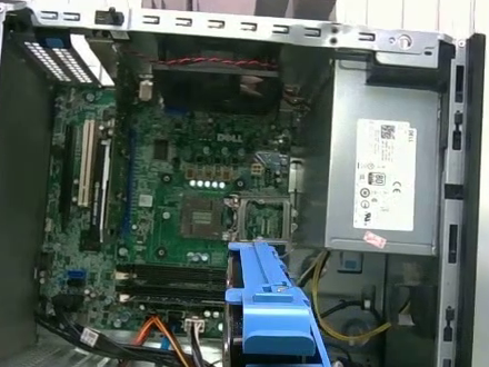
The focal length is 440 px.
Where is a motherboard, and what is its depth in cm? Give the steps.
Position in the image: (155, 185)
Edges: (48, 202), (291, 229)
Size in pixels = sqrt((291 - 48)^2 + (229 - 202)^2) = 244 px
True size: about 24.5 cm
Depth = focal length * true size / size in pixels = 440 * 24.5 / 244 = 44.2 cm
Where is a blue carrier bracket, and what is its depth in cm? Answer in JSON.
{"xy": [276, 307], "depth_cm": 11.1}
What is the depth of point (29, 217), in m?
0.406
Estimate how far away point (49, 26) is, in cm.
29.8
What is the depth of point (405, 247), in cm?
31.0
